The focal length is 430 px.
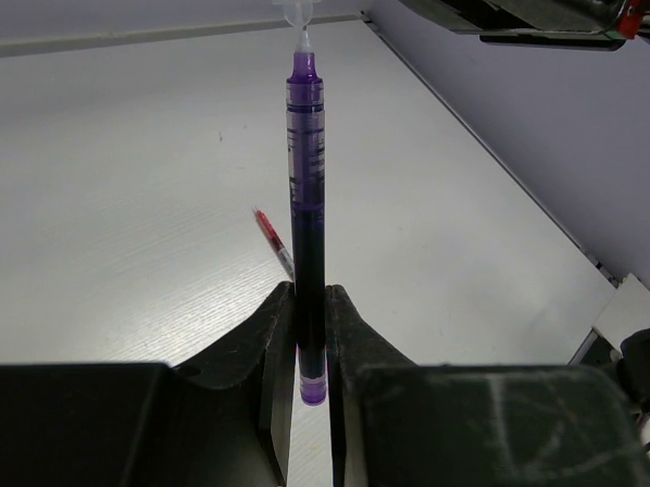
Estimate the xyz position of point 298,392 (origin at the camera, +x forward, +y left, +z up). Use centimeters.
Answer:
(41.4, 2.6, -14.6)

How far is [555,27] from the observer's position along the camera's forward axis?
0.336ft

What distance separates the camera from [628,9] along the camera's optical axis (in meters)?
0.098

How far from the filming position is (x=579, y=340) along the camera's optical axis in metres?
0.603

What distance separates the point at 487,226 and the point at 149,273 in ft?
1.622

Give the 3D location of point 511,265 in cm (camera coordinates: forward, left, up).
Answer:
(63.4, -28.0, -3.3)

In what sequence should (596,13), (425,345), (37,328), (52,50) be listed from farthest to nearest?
(52,50) → (425,345) → (37,328) → (596,13)

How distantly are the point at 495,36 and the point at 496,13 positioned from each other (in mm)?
25

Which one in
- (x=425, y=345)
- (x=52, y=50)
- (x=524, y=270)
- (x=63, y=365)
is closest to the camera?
(x=63, y=365)

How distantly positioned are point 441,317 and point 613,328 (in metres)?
0.312

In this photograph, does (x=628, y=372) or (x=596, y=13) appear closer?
(x=596, y=13)

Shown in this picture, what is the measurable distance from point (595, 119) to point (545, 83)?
102mm

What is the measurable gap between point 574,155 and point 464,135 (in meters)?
0.190

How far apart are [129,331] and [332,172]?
334 millimetres

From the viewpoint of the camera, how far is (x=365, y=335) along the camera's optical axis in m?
0.095

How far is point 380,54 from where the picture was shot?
82.2 centimetres

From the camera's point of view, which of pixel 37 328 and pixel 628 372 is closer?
pixel 37 328

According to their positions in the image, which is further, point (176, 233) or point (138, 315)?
point (176, 233)

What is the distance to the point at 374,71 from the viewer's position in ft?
2.563

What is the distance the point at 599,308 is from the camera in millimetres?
659

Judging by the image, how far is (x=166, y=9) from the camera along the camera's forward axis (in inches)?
25.15

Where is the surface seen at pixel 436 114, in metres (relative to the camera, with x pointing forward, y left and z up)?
(0.780, -0.205, 0.237)

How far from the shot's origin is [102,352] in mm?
370
